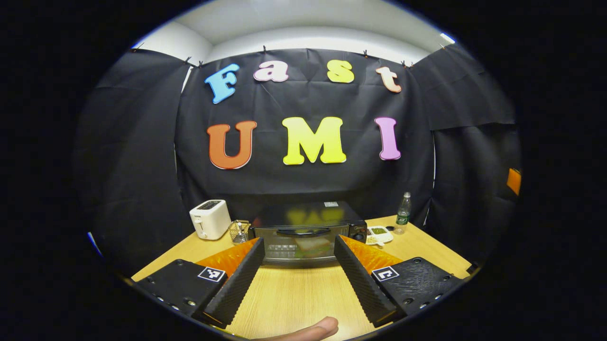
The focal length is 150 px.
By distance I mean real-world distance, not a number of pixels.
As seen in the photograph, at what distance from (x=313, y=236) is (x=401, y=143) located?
2.825 ft

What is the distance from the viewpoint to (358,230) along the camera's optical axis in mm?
367

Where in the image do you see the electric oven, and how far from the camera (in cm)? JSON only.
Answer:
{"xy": [308, 232], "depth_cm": 36.4}

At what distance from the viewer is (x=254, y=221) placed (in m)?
0.408

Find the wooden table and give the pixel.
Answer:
[294, 293]

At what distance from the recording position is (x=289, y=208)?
53.1 cm

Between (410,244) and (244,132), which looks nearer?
(410,244)

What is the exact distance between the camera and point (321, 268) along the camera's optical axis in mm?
398

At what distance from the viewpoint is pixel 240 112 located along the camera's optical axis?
31.13 inches

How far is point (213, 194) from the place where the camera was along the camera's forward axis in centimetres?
79.2

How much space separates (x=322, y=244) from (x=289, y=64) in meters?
1.188

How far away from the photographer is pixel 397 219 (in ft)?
1.771

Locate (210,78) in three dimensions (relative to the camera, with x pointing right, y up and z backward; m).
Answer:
(-0.676, 0.811, -0.748)

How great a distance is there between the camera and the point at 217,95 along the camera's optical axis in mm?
769

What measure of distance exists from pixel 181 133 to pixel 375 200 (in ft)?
4.332

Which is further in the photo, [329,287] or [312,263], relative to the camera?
[312,263]

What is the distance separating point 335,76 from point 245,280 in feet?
3.805

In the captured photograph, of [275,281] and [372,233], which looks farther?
[372,233]

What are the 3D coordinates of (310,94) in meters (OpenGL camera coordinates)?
(0.053, 0.554, -0.813)
